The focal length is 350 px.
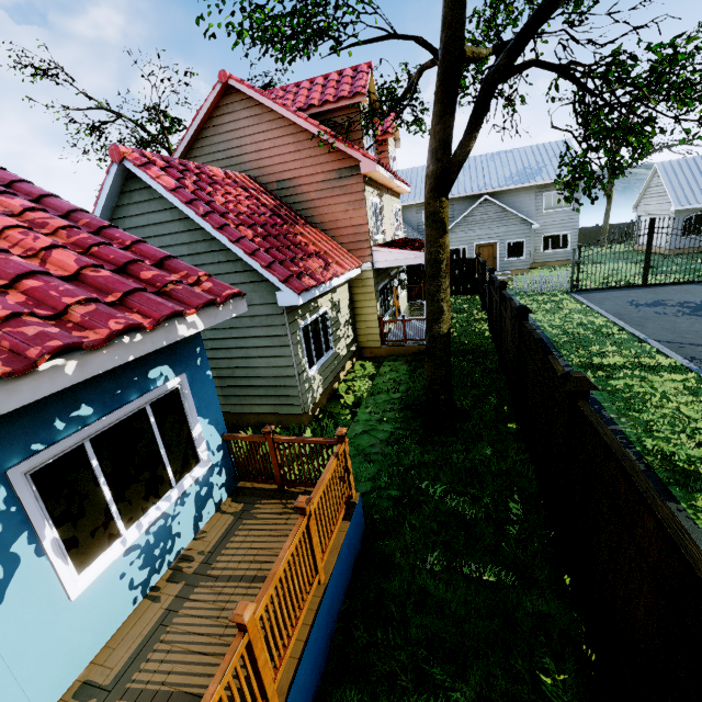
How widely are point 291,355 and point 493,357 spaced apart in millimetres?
6889

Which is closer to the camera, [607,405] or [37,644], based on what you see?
[37,644]

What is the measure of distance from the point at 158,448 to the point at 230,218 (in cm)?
550

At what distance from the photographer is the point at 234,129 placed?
11.6 m

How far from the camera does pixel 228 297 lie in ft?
14.5

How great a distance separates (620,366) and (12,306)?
12.5 meters

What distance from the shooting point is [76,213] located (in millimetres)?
4730

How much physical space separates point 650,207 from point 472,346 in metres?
27.4

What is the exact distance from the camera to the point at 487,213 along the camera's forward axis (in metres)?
25.4

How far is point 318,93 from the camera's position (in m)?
11.2

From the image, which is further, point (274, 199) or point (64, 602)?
point (274, 199)

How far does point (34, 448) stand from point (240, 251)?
5181 mm

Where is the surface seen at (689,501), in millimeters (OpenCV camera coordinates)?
(5080, 2264, 5270)

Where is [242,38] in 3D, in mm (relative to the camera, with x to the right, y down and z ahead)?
(-2028, -5859, 6590)

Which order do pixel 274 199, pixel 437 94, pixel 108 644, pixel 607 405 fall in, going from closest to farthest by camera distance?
1. pixel 108 644
2. pixel 437 94
3. pixel 607 405
4. pixel 274 199

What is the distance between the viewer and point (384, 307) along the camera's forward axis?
1377 cm

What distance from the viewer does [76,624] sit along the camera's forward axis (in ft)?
10.6

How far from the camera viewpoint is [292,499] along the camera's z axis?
5.10 metres

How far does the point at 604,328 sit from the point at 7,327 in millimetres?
15794

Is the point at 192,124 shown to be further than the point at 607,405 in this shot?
Yes

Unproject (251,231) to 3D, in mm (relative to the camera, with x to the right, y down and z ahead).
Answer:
(-2238, -2683, 7914)

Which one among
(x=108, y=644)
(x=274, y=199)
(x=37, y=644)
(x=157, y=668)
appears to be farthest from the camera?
(x=274, y=199)

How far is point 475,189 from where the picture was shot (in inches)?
1078
